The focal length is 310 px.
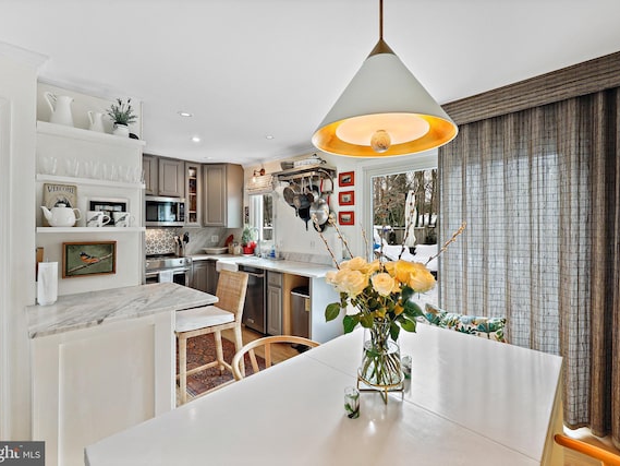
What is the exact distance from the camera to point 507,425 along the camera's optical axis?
0.93 metres

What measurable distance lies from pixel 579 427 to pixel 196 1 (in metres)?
3.34

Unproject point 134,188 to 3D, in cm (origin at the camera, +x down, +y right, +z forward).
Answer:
(-33, -129, 236)

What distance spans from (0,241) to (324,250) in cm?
290

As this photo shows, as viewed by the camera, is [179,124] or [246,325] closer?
[179,124]

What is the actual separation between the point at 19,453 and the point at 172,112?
2.56m

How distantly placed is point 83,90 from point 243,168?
9.95 ft

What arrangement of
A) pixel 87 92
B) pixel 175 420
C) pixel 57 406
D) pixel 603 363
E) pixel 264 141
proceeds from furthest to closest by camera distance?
pixel 264 141
pixel 87 92
pixel 603 363
pixel 57 406
pixel 175 420

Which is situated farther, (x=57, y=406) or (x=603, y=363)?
(x=603, y=363)

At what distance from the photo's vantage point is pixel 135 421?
181 cm

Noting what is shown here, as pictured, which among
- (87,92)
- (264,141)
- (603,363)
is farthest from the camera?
(264,141)

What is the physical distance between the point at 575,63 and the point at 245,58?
81.1 inches

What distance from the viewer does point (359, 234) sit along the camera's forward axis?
11.7 ft

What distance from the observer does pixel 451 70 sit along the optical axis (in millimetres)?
2032

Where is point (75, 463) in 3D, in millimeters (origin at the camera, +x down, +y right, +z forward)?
(1167, -1186, 1628)

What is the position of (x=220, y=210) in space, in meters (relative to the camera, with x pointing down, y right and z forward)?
(-0.37, -1.42, 5.08)

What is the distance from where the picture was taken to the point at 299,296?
11.4 ft

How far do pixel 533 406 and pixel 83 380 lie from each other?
6.59 feet

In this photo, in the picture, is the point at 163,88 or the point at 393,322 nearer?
the point at 393,322

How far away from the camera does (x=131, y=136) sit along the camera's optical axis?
7.98 feet

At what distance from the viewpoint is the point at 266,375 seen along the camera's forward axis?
124 cm

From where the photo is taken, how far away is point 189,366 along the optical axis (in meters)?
3.07

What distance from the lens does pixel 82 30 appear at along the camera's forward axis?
1663 mm
